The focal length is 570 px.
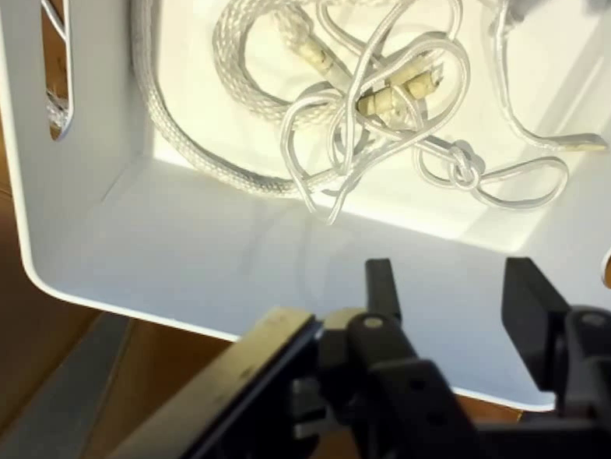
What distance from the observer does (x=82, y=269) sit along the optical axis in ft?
1.292

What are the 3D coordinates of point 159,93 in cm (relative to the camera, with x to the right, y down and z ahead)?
(-11.3, -10.6, 46.1)

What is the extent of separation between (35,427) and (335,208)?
1.249ft

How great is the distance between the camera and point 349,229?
1.591ft

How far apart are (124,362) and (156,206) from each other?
15.6 cm

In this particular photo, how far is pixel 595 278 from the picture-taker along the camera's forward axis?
377 mm

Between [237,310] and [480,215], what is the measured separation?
0.756ft

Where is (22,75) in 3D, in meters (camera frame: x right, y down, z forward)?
(-0.145, -0.079, 0.310)

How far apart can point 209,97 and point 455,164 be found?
20.7 cm

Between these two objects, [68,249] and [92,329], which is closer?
[68,249]

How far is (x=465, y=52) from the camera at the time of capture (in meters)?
0.402

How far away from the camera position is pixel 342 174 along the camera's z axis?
1.573 ft

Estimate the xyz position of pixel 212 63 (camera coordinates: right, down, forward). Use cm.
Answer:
(-7.1, -12.8, 45.0)

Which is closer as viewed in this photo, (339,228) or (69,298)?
(69,298)

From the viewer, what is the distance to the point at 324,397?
119mm

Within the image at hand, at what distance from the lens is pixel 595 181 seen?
15.94 inches

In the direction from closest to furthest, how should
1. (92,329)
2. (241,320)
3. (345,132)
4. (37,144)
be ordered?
(37,144), (241,320), (345,132), (92,329)

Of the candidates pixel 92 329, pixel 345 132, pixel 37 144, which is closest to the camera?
pixel 37 144

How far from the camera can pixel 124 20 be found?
0.423 m

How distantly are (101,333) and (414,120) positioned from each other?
0.356 meters

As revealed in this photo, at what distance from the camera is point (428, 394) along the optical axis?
0.093m

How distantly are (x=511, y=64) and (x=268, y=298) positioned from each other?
245 millimetres
